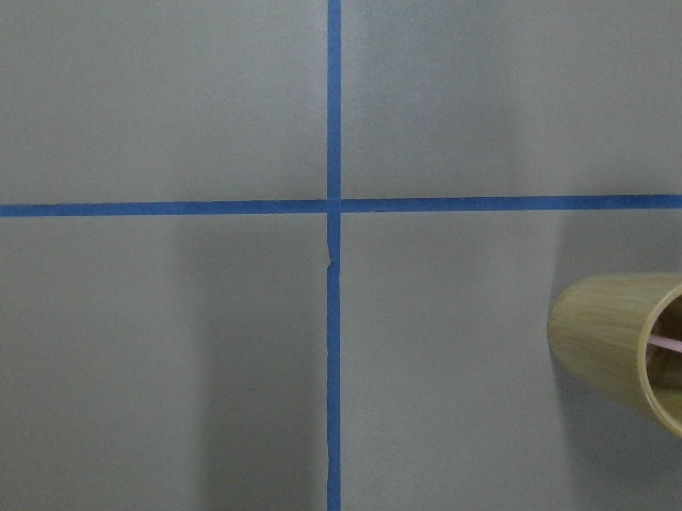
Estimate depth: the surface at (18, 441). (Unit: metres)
approx. 0.388 metres
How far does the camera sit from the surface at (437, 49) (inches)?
approx. 14.4 inches
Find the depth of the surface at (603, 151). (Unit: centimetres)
approx. 35.6 centimetres
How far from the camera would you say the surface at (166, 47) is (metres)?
approx. 0.382 metres
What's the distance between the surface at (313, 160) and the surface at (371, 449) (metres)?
approx. 0.221 metres
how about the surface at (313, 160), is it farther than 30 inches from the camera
no
